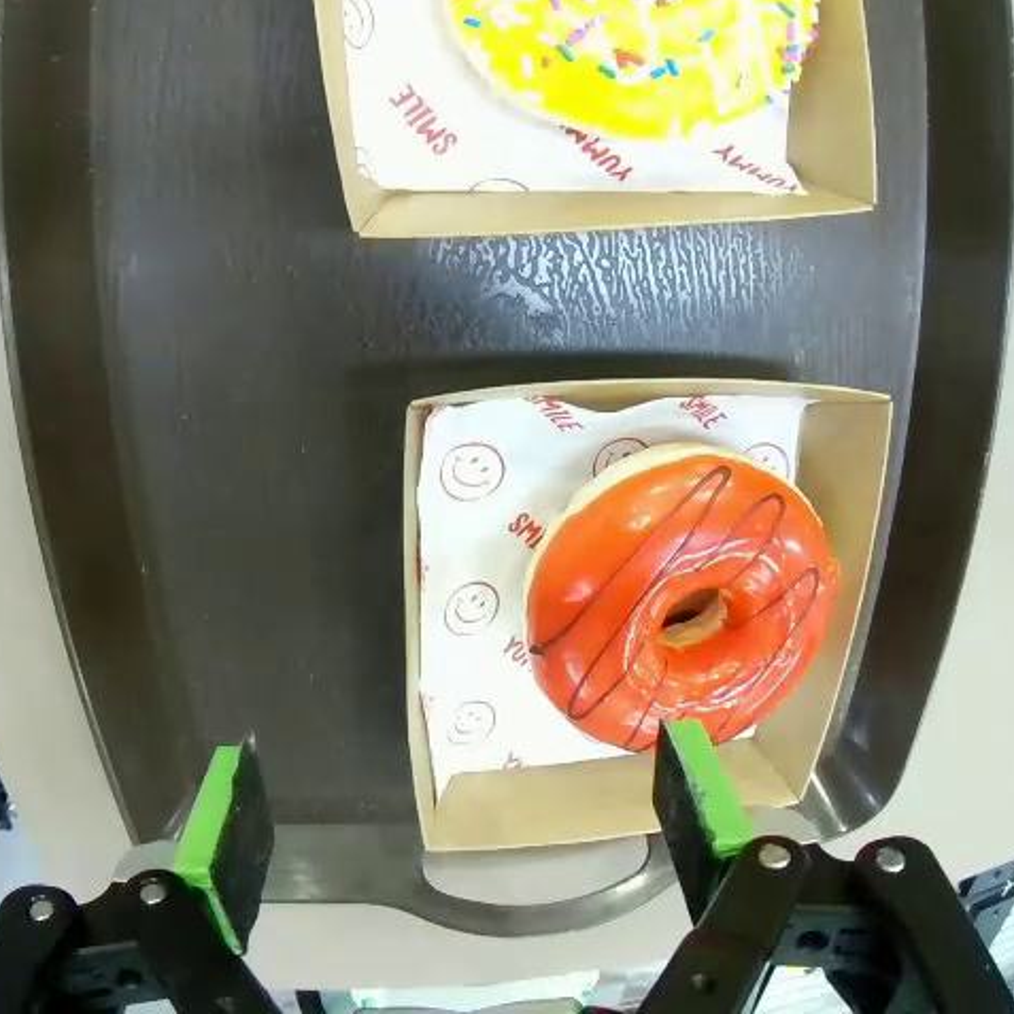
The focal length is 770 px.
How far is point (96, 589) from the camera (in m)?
0.213
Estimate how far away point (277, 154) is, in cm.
18.5
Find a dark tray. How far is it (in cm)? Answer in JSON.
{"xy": [228, 353], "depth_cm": 20.4}
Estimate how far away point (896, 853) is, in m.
0.088
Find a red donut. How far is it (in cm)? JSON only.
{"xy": [685, 577], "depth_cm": 19.7}
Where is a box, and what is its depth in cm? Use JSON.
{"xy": [596, 800], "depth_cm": 24.7}
